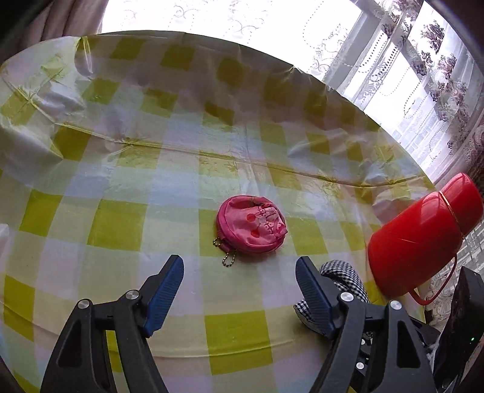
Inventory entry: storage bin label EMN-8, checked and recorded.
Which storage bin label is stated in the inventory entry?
The storage bin label stated in the entry is EMN-8.
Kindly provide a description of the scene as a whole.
A rounded table draped in a shiny yellow, white and grey checked covering stands before sheer patterned curtains. A round pink pouch with a small chain lies near the middle, while a red cylindrical object and a black-and-white checked item are situated towards the right. Black gripper fingers extend into view from the lower edge.
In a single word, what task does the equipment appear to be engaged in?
Grasping
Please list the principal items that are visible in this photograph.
The photograph shows a table with a checked covering, a round pink pouch, a red cylindrical object, a black-and-white checked item, patterned curtains and black gripper fingers.
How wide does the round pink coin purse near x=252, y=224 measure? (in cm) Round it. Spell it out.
seven centimetres
